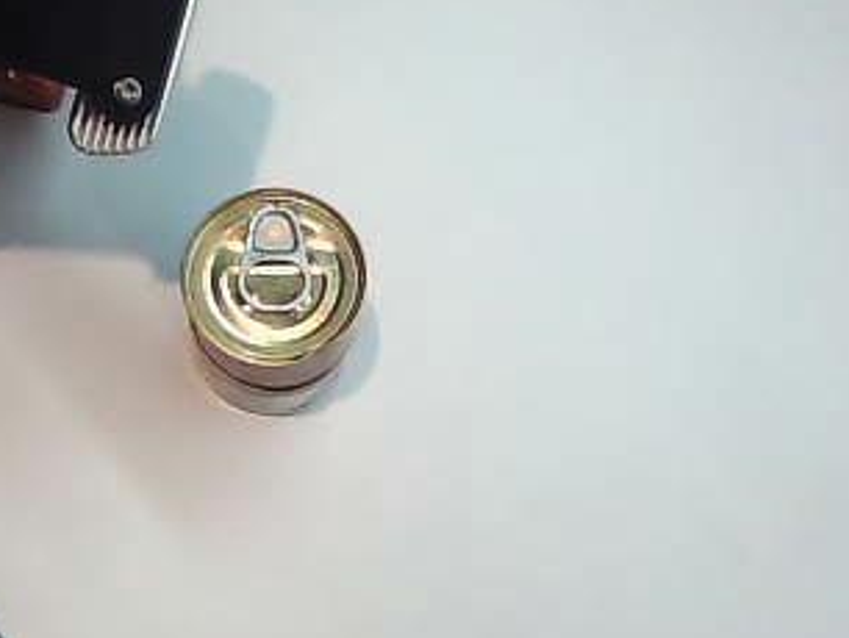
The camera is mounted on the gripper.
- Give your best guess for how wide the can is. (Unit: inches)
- 2.0in
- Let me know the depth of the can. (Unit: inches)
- 14.4in
